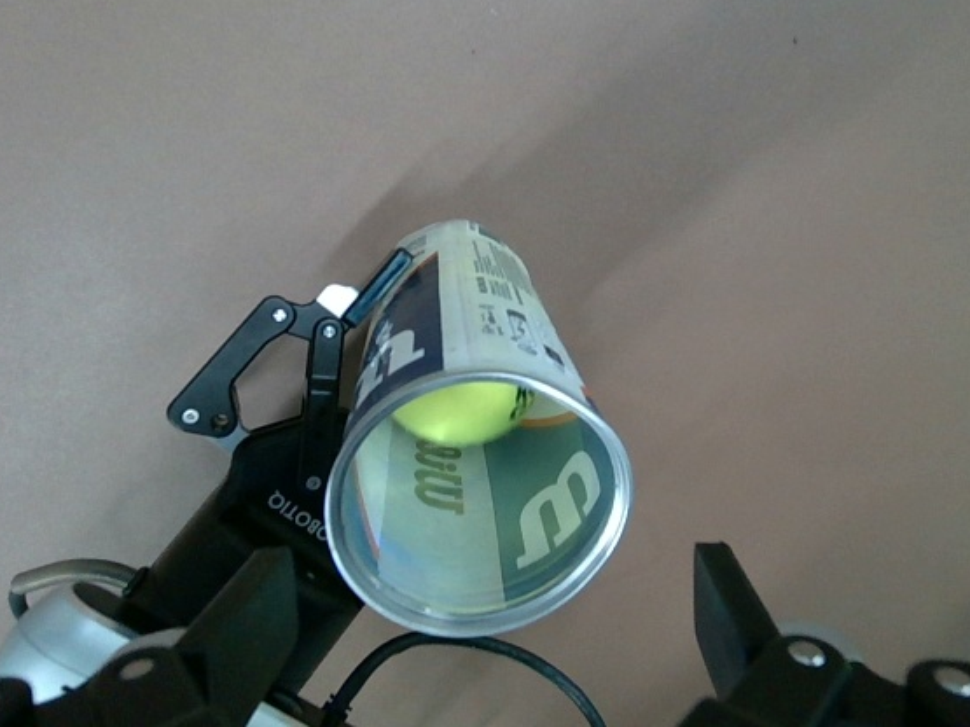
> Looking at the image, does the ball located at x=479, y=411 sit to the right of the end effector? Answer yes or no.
no
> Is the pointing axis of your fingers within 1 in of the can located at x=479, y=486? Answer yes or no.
yes
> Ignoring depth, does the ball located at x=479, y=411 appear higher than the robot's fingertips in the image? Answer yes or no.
Yes.
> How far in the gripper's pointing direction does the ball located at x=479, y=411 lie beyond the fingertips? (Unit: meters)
I'd say 0.086 m.
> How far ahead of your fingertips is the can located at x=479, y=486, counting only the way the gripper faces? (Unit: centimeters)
The can located at x=479, y=486 is 6.9 cm ahead.
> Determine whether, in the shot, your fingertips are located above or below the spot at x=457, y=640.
The fingertips appear above the spot at x=457, y=640 in the shot.
